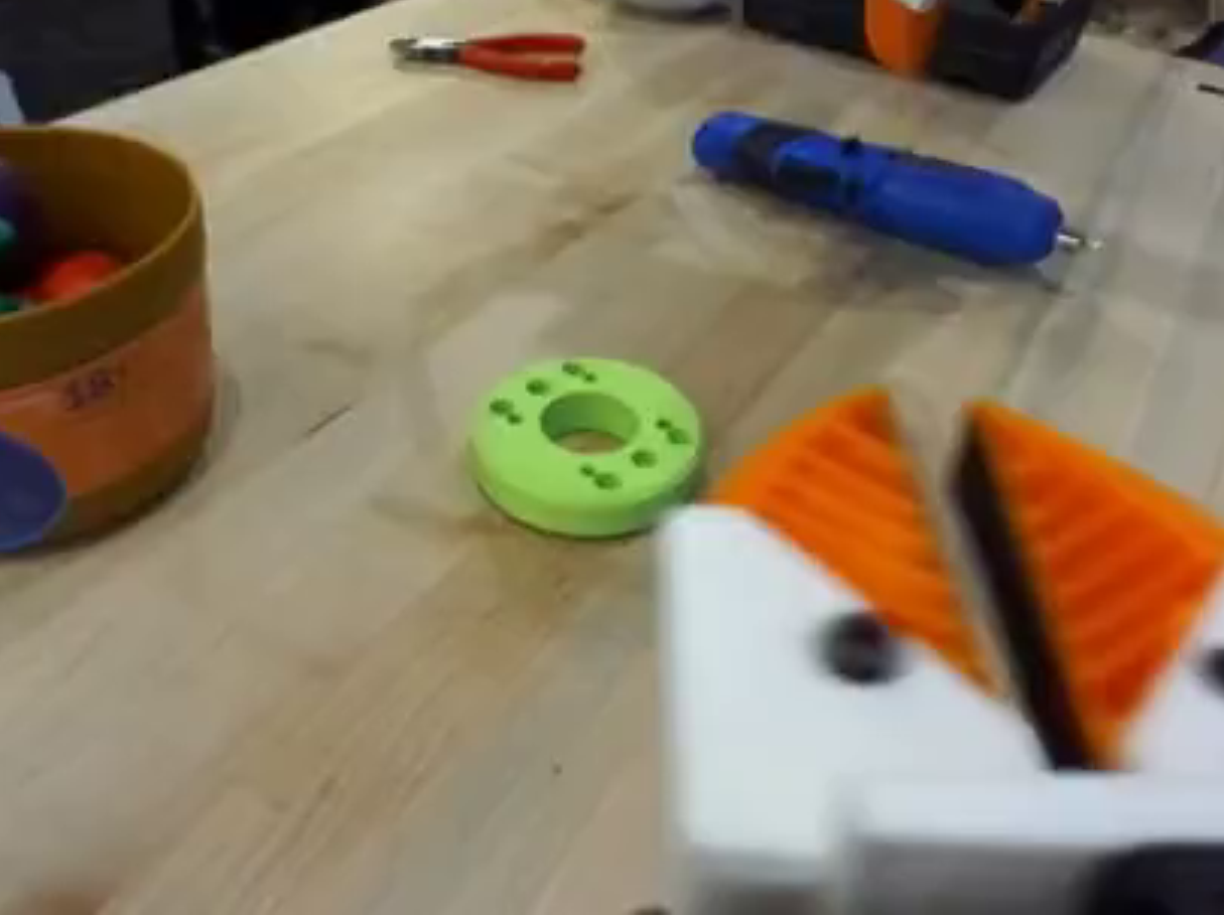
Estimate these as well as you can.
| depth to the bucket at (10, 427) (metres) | 0.335 |
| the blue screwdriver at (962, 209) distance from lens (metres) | 0.564 |
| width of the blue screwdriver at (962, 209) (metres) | 0.043 |
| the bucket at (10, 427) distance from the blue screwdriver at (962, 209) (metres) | 0.432 |
